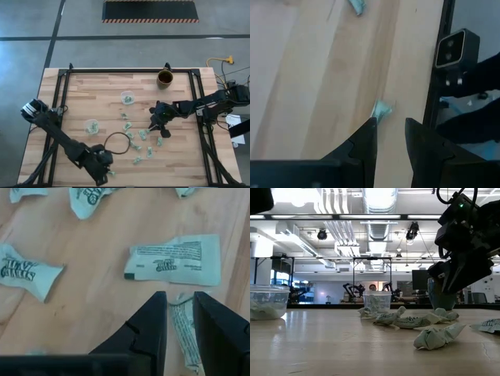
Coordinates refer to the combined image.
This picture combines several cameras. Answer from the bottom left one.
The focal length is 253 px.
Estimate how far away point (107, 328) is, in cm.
15.6
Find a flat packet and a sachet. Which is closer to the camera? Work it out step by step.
Flat packet: pixel (174, 258), depth ≈ 16.2 cm
Sachet: pixel (185, 333), depth ≈ 13.8 cm
Depths: 13.8 < 16.2
Closer to the camera: sachet
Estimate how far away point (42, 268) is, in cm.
17.3
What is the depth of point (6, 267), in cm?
17.6
